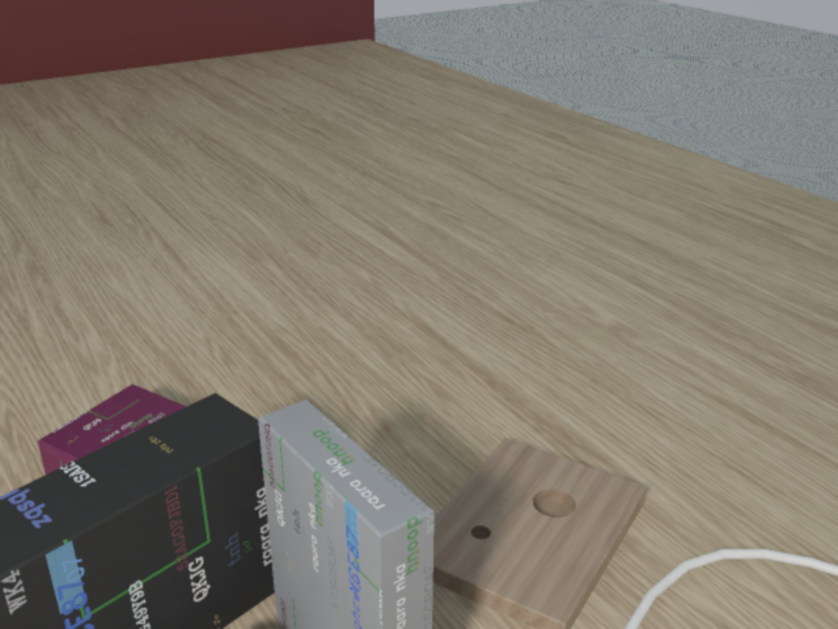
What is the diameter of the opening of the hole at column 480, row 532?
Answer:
approx. 9 mm
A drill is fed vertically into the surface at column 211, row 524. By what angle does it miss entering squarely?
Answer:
approx. 90 deg
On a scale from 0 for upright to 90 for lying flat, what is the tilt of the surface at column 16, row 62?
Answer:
approx. 0 deg
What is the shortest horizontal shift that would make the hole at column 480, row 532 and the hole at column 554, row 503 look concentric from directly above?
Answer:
approx. 41 mm
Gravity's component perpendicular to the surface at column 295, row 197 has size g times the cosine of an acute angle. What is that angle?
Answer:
approx. 0 deg
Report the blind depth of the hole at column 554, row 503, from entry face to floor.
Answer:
approx. 7 mm
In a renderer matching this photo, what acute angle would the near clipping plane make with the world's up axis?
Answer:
approx. 28 deg
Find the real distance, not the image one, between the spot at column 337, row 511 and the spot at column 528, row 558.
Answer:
approx. 133 mm
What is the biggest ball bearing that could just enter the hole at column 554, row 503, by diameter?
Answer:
approx. 20 mm
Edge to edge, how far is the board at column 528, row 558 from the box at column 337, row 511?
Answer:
approx. 39 mm
